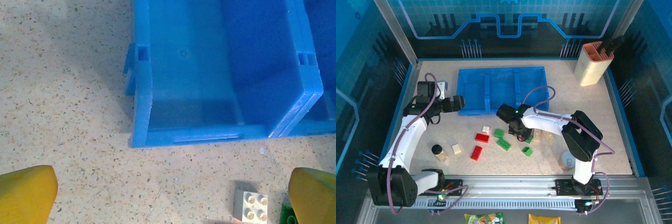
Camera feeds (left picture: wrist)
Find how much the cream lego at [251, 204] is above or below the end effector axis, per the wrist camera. Down by 15.4 centimetres
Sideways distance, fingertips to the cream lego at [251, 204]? Right by 8.9 centimetres
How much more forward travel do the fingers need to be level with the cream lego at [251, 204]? 10.9 centimetres
